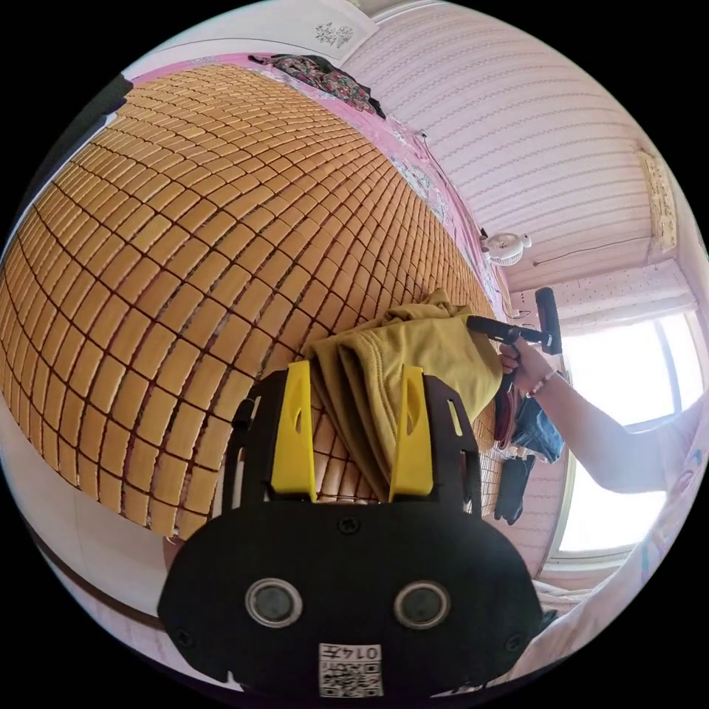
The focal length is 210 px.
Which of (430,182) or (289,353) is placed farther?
(430,182)

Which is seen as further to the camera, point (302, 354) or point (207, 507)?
point (302, 354)

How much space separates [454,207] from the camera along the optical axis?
0.823 meters

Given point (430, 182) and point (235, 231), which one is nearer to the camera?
point (235, 231)

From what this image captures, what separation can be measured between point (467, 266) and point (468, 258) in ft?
0.272

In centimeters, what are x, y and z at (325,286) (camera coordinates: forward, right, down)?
(22.1, -3.5, -8.4)

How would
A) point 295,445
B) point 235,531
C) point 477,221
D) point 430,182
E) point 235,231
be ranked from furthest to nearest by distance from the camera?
point 477,221, point 430,182, point 235,231, point 295,445, point 235,531

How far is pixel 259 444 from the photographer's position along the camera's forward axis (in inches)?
2.76

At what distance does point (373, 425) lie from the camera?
0.624 feet

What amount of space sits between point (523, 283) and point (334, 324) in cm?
240.1

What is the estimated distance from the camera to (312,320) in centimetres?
20.5

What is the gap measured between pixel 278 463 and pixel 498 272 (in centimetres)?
181.6

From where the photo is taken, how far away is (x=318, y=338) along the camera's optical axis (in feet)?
0.676

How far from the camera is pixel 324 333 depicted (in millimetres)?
212

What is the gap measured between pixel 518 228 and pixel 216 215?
2.176 m

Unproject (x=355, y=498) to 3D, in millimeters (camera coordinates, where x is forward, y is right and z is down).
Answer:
(201, -1, 149)

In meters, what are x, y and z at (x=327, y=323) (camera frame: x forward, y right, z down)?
(0.216, -0.031, -0.042)

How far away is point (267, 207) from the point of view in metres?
0.184

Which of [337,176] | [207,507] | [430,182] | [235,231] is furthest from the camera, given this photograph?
[430,182]

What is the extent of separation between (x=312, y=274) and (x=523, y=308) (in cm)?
229.1

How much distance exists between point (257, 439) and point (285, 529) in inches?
1.47

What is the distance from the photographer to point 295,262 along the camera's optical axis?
199 mm

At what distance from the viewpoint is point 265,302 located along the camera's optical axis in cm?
17.5
